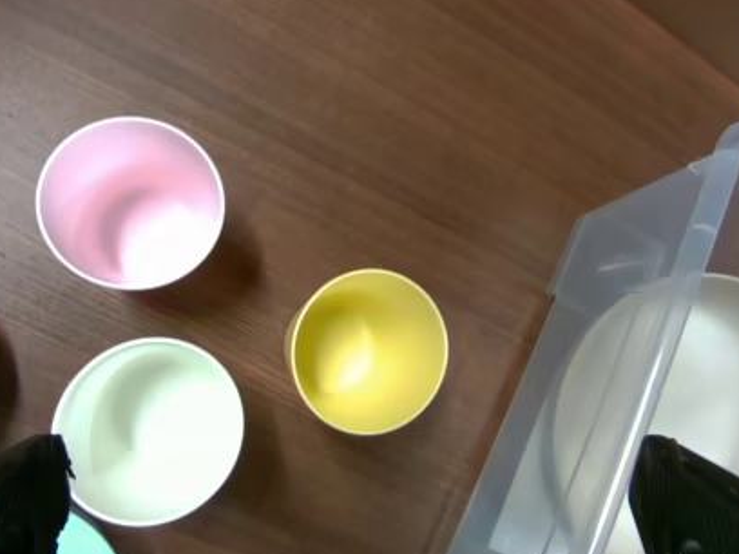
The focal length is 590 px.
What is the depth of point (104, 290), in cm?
32.4
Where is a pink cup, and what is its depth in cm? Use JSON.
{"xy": [131, 201], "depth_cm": 33.0}
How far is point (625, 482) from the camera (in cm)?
24.3
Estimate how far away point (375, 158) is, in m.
0.378
